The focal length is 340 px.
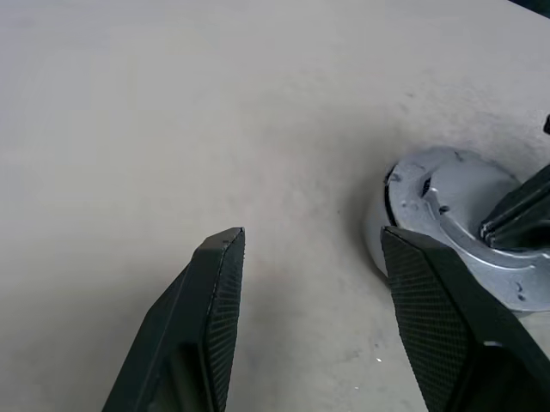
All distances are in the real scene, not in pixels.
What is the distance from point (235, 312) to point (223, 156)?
0.126 meters

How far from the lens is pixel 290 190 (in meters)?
0.191

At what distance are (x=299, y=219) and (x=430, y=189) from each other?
65mm

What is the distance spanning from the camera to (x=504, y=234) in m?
0.136

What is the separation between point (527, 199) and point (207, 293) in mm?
130

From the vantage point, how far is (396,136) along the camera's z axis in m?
0.240

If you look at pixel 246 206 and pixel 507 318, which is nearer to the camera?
pixel 507 318

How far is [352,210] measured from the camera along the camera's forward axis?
0.623ft

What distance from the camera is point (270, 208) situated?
18.0 cm

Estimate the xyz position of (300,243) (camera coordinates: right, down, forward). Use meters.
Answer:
(0.013, 0.018, 0.170)

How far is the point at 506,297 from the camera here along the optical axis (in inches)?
5.37

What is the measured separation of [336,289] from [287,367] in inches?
1.70

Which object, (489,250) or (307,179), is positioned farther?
(307,179)

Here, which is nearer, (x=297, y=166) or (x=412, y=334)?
(x=412, y=334)

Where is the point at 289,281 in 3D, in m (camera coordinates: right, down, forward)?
(0.006, 0.034, 0.156)

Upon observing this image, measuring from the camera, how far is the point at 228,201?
0.583 ft

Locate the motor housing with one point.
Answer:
[378, 249]

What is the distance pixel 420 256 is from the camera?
3.00 inches
